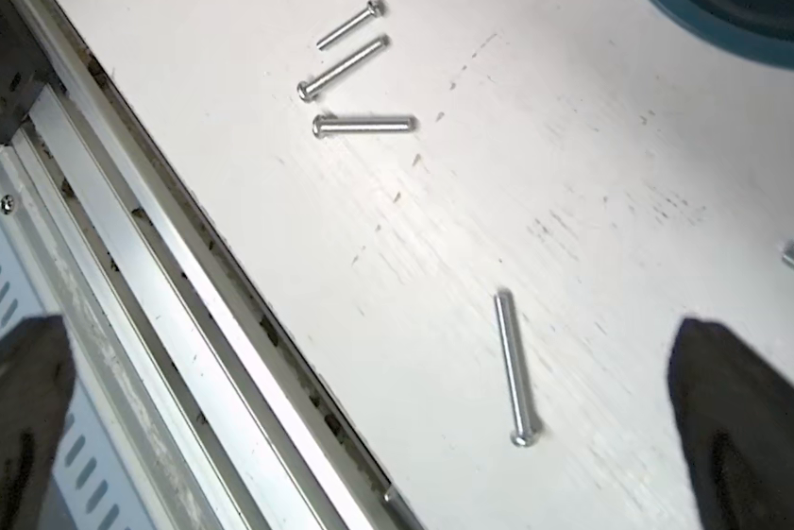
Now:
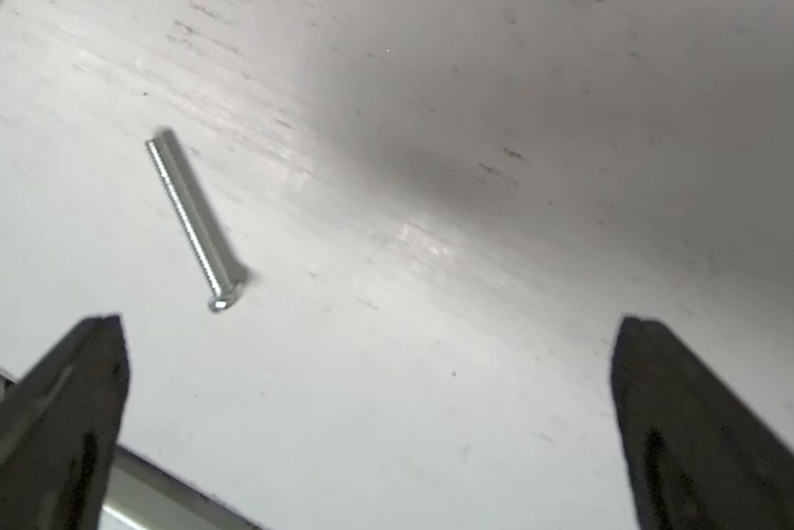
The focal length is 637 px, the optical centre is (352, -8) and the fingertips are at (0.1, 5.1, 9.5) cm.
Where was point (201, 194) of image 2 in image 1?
[522, 351]
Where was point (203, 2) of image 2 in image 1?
[560, 215]
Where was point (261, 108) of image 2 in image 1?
[584, 308]
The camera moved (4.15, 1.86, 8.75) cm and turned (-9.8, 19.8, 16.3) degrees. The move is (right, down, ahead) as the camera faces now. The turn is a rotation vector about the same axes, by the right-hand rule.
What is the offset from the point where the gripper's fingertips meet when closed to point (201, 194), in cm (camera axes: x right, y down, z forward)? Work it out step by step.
Same point in image 1: (522, 351)
Lens distortion: small
Corrected for the turn = (522, 351) rotated by (9.8, -19.8, -16.3) degrees = (365, 182)
Shift in x = 365 − 201 = 164 px
Pixels from centre = 365 − 352 = 13 px
Depth = (focal length × move right − pixels from centre × move ahead) ÷ shift = (637 × 4.15 − 13 × 8.75) ÷ 164 = (2643.55 − 113.75) ÷ 164 = 2529.8 ÷ 164 = 15.4 cm
Right of the camera ≈ -3.7 cm
Down from the camera ≈ 4.6 cm
From the fingertips = (right, down, depth) − fingertips = (-3.7, 4.6, 15.4) − (0.1, 5.1, 9.5) = (-3.8, -0.5, 5.9) cm
Between the fingers? no
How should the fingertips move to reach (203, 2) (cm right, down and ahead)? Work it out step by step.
Same point in image 1: (560, 215)
Lens distortion: small
Corrected for the turn = (560, 215) rotated by (9.8, -19.8, -16.3) degrees = (366, 59)
Shift in x = 366 − 203 = 163 px
Pixels from centre = 366 − 352 = 14 px
Depth = (focal length × move right − pixels from centre × move ahead) ÷ shift = (637 × 4.15 − 14 × 8.75) ÷ 163 = (2643.55 − 122.5) ÷ 163 = 2521.05 ÷ 163 = 15.5 cm
Right of the camera = (x − centre x) × depth ÷ focal length = (203 − 352) × 15.5 ÷ 637 = -3.6 cm
Down from the camera = (y − centre y) × depth ÷ focal length = (2 − (-8)) × 15.5 ÷ 637 = 0.2 cm
From the fingertips = (right, down, depth) − fingertips = (-3.6, 0.2, 15.5) − (0.1, 5.1, 9.5) = (-3.7, -4.9, 6.0) cm
Between the fingers? no
